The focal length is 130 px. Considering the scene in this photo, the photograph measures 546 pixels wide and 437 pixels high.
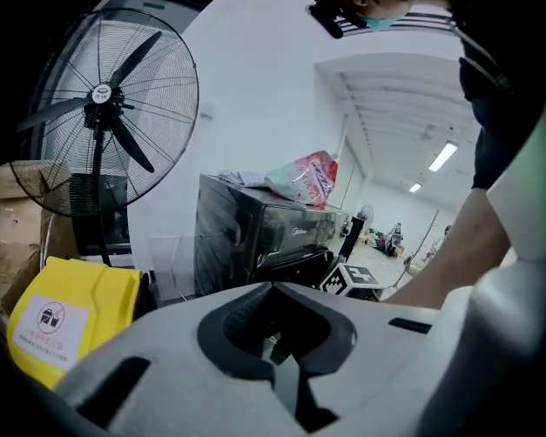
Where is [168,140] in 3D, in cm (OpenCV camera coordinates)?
(-45.1, -33.8, 42.9)

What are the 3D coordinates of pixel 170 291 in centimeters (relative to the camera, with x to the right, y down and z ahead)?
(-67.7, 48.2, 67.0)

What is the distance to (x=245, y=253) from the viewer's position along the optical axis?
0.801 feet

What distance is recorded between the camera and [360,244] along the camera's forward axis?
13.420ft

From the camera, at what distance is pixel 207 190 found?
0.442 metres

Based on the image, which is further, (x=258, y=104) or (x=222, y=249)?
(x=258, y=104)

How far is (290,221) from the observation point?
10.10 inches

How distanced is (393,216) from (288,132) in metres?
5.494

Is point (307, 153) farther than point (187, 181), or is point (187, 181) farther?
point (307, 153)

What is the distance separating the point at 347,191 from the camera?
351.9 cm

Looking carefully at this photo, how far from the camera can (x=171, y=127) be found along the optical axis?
1.371 feet

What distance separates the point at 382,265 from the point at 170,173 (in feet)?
14.429

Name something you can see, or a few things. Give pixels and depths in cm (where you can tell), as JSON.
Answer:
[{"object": "pedestal fan", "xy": [105, 110]}, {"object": "machine", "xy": [253, 231], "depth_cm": 22.4}]

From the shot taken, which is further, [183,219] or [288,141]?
[288,141]

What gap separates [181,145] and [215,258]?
50.1 centimetres

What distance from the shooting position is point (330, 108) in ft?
4.652

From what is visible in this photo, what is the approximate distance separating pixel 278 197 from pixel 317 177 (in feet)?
0.472

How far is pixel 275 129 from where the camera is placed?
100.6 centimetres
